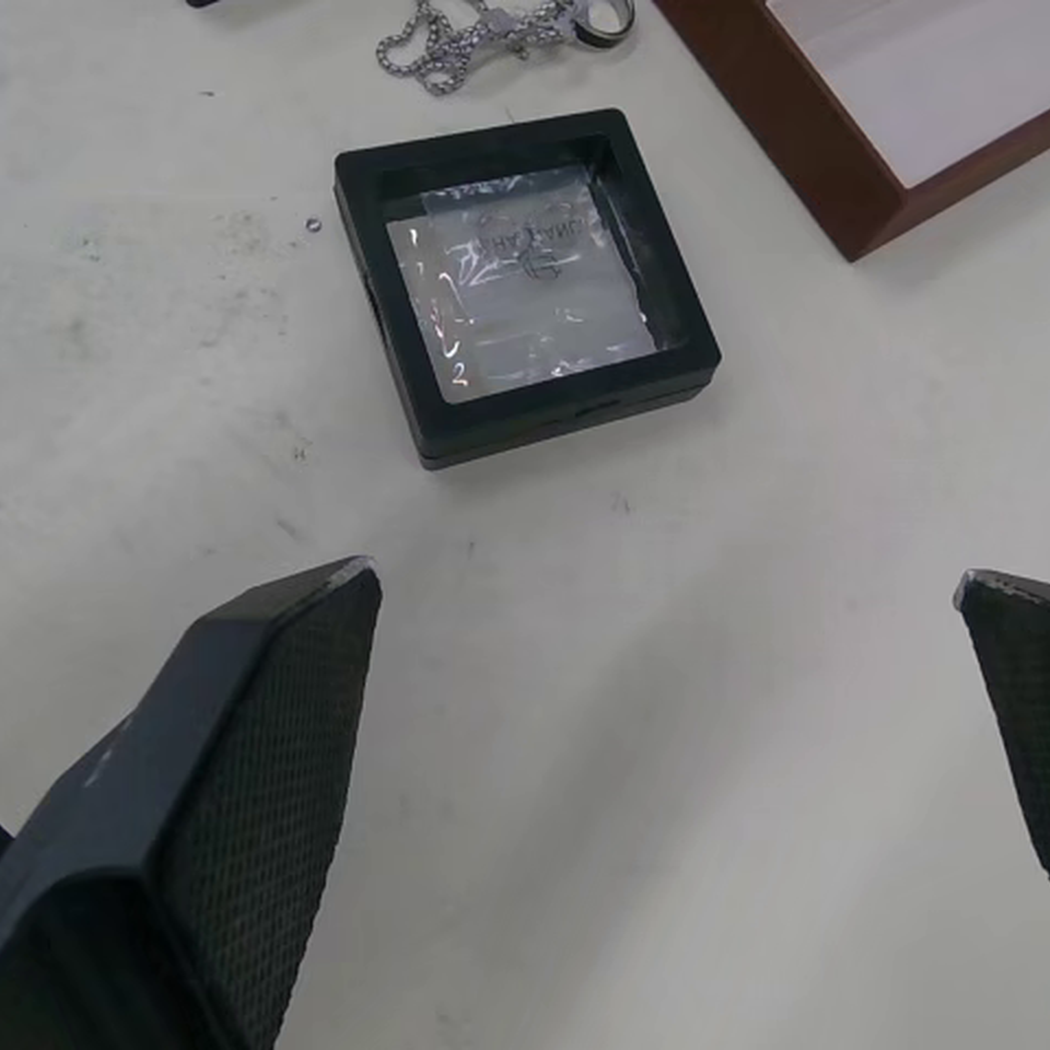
the box at column 519, row 263 width across:
68 mm.
the box at column 519, row 263 depth:
194 mm.
